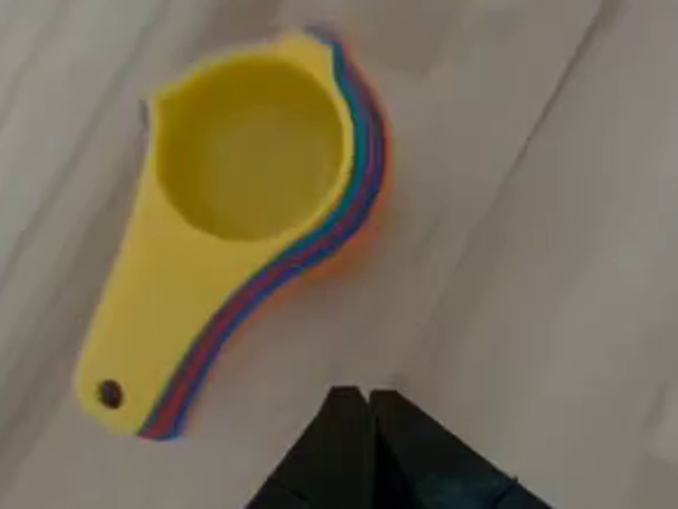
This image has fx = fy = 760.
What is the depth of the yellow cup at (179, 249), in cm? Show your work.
Physical span ~ 13.2 cm
Edges: (77, 364), (349, 59)
Span in the image = sqrt((349 - 77)**2 + (364 - 59)**2) = 409 px
Distance = focal length * physical span / span in the image = 760 * 13.2 / 409 = 24.5 cm
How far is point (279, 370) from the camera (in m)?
0.29
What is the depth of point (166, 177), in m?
0.24
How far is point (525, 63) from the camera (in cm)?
29.2
